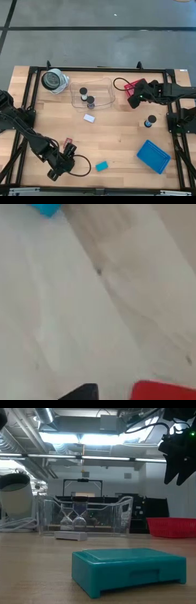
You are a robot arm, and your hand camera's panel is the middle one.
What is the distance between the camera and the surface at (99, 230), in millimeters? About 203 mm from the camera.
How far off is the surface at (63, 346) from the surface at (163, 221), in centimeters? My estimate is 9.1 cm.
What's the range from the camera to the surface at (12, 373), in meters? The surface at (12, 373) sits about 0.187 m away.
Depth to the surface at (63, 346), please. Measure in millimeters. About 186 mm.
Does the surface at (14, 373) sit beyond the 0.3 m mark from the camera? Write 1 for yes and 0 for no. 0
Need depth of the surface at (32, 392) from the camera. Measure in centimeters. Roughly 18.2 cm from the viewpoint.
